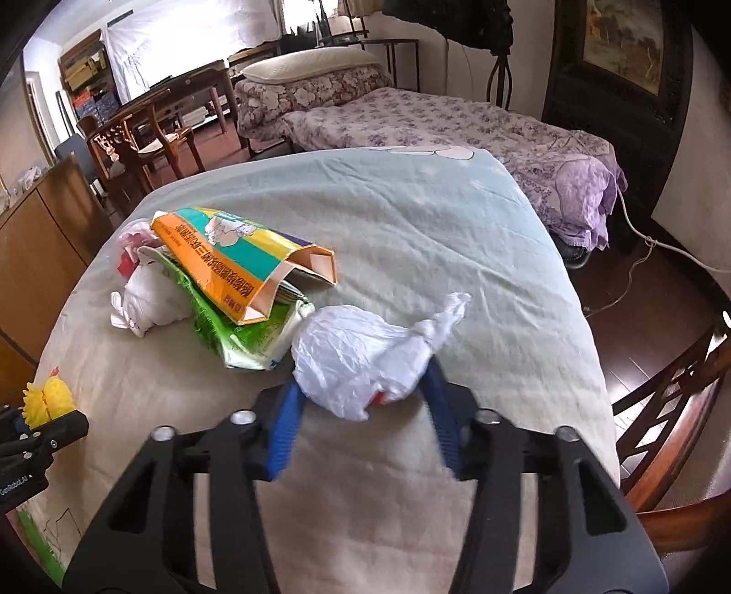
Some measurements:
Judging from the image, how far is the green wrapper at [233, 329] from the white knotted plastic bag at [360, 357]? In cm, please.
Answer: 5.5 centimetres
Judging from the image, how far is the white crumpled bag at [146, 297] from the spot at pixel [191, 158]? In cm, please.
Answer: 245.1 centimetres
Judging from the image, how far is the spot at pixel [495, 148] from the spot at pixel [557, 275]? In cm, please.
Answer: 71.1 centimetres
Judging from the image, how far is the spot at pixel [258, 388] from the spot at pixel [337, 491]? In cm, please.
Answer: 5.9 centimetres
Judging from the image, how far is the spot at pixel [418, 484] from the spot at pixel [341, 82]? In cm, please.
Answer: 151.6 centimetres
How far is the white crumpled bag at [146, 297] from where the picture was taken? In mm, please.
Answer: 129 millimetres
